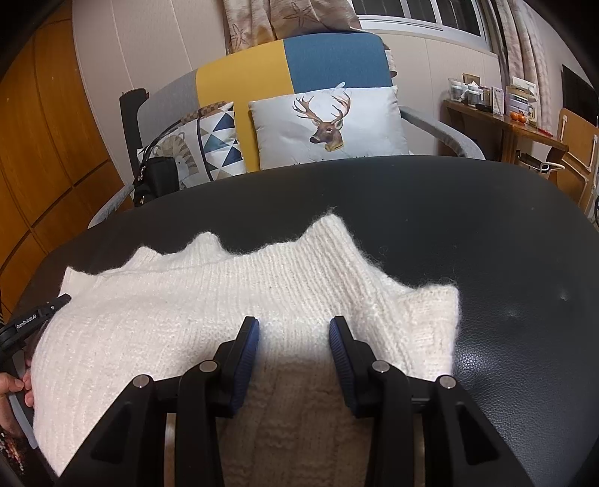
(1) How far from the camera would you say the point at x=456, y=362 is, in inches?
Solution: 3.9
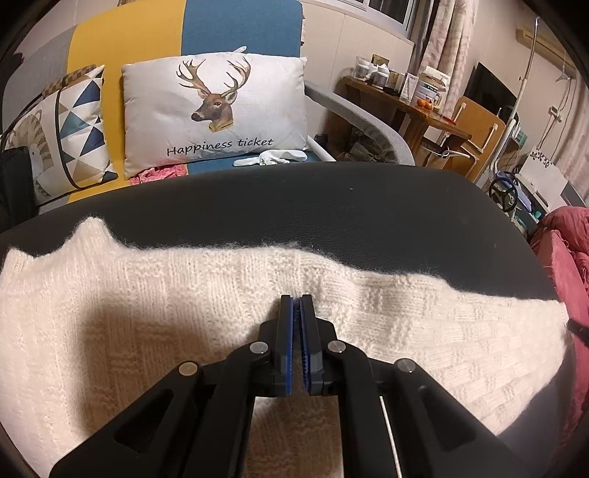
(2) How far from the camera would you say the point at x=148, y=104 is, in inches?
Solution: 14.6
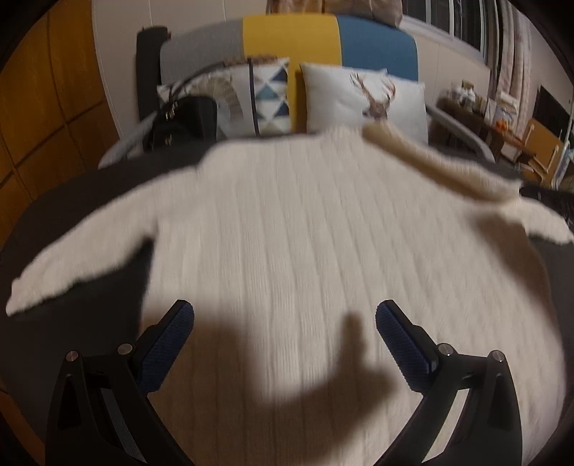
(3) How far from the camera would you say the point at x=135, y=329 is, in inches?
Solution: 5.3
